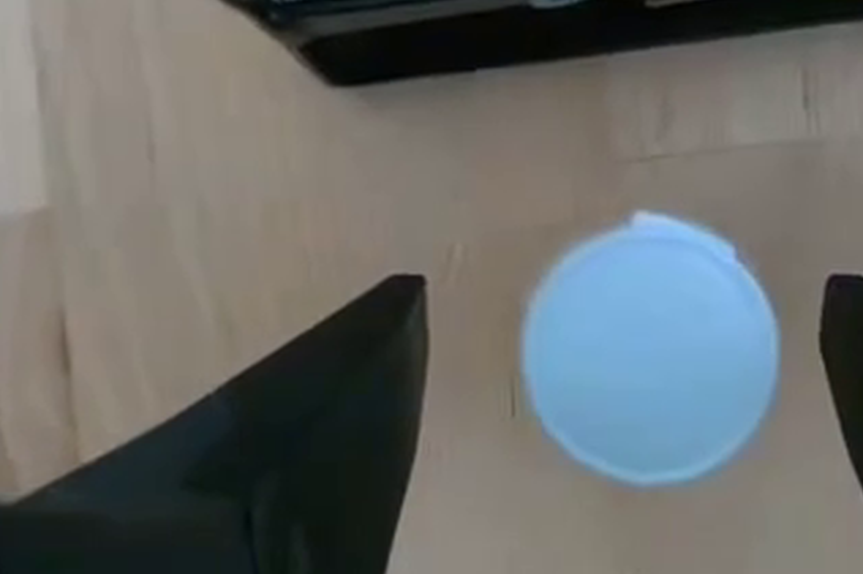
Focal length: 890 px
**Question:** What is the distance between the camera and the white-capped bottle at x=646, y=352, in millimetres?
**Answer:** 88

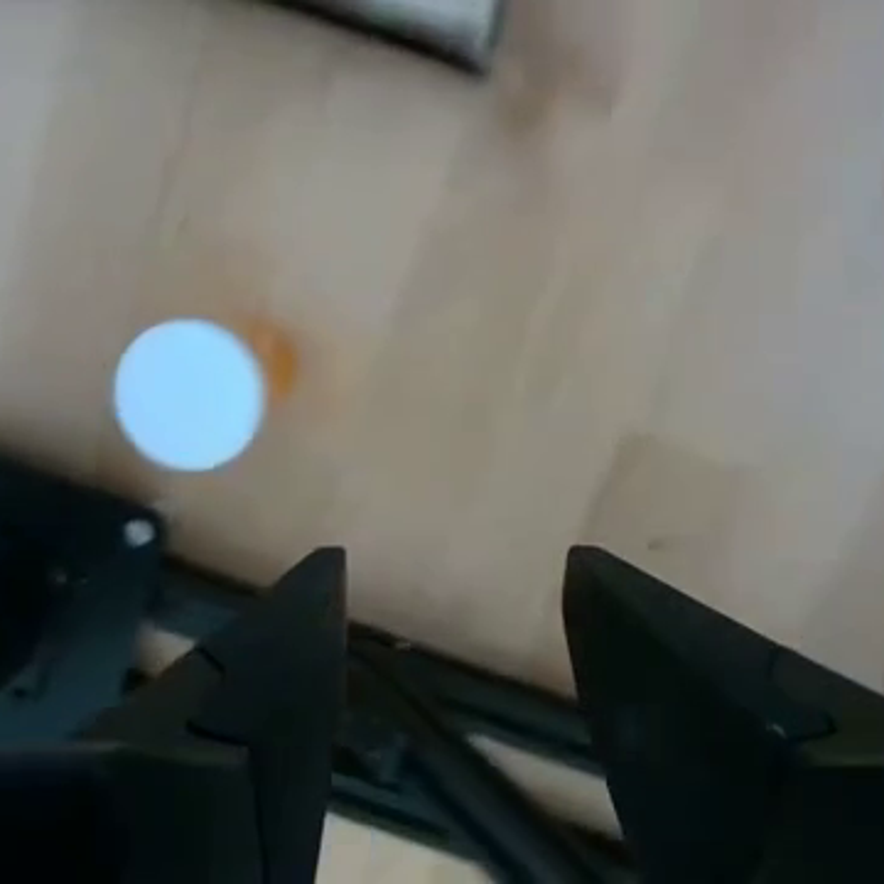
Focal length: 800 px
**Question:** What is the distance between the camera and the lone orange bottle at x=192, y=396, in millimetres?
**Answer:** 233

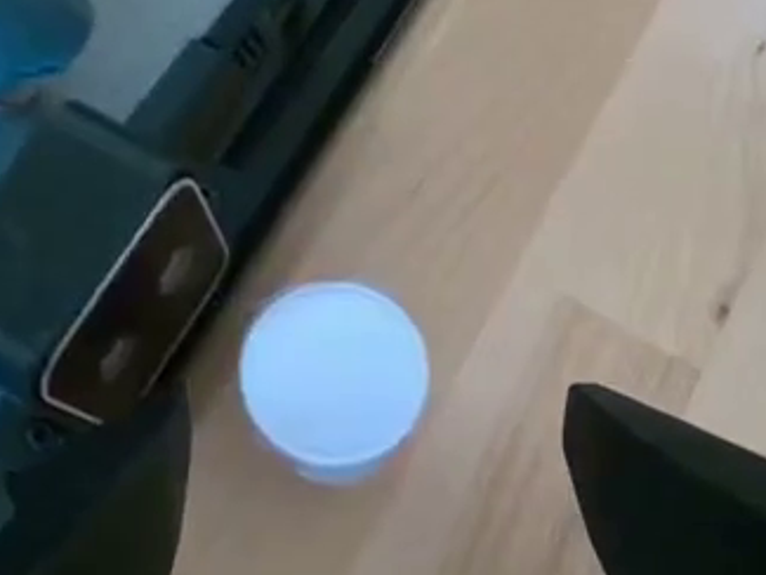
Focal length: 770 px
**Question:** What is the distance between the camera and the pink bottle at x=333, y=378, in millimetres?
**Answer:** 107

